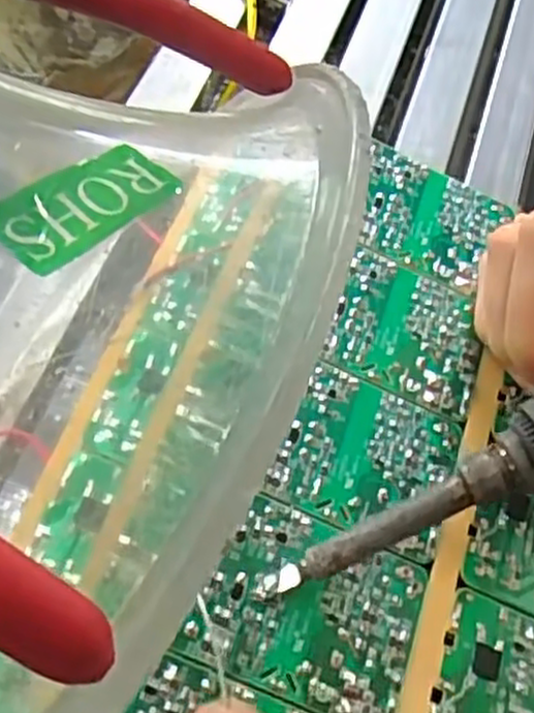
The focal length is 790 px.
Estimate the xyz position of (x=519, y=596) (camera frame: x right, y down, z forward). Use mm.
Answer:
(66, 62, 215)

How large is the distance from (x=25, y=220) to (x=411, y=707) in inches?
5.86

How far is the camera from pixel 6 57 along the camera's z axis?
1.066ft

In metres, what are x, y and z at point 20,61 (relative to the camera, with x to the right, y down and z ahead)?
(-0.105, -0.126, 0.324)

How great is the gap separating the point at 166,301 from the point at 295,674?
0.362 feet

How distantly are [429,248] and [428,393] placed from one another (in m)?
0.05

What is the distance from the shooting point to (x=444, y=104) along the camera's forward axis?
0.35 m

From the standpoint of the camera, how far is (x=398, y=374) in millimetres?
227

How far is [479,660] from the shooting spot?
0.678 ft

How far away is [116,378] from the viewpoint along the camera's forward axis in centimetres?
23.3

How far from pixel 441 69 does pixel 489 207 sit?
0.12 m

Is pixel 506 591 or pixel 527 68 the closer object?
pixel 506 591

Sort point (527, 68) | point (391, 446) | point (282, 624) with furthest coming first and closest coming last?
point (527, 68), point (391, 446), point (282, 624)

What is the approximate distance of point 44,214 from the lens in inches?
4.58

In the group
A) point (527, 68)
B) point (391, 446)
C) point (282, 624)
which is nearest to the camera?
point (282, 624)

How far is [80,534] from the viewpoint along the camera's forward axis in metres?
0.22

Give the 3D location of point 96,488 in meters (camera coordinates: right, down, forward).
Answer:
(-0.046, 0.035, 0.221)

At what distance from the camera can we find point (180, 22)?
15.3 centimetres

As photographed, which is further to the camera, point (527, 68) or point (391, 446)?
point (527, 68)

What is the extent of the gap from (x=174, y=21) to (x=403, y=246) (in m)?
0.11

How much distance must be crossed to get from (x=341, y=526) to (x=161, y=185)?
0.378ft

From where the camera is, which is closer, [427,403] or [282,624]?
[282,624]

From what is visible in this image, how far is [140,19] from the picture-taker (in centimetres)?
15.1
